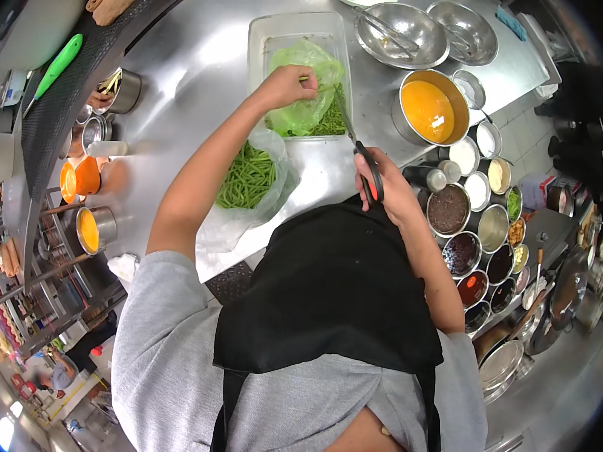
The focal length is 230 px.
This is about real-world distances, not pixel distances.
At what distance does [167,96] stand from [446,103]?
85.5cm

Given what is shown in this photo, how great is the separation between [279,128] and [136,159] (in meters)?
0.560

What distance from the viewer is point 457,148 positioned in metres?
0.542

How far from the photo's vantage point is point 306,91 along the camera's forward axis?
386 millimetres

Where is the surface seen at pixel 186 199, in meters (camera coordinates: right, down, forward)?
(-0.177, -0.041, 0.326)

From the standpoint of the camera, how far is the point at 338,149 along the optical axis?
594 mm

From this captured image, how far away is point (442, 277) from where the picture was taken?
0.339m

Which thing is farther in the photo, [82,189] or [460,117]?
[82,189]

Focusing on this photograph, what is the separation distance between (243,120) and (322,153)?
0.998ft

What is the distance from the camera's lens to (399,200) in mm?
321

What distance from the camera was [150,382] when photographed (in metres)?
0.128

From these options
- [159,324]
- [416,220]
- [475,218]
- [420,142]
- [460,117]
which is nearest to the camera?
[159,324]

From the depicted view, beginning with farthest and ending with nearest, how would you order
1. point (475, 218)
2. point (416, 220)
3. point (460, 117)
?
point (475, 218), point (460, 117), point (416, 220)

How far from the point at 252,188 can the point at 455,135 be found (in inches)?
21.69

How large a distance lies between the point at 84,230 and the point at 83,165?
0.910 ft

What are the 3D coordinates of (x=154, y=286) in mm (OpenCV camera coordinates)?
(-170, 69, 223)

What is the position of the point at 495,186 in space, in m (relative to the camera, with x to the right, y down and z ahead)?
(0.636, -0.130, 0.550)

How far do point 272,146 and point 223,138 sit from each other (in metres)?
0.127

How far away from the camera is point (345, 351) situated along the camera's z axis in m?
0.187

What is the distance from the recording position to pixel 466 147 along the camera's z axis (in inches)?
21.32

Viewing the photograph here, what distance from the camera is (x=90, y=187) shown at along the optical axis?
0.661m

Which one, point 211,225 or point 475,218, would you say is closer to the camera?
point 211,225

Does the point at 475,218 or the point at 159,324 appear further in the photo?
the point at 475,218
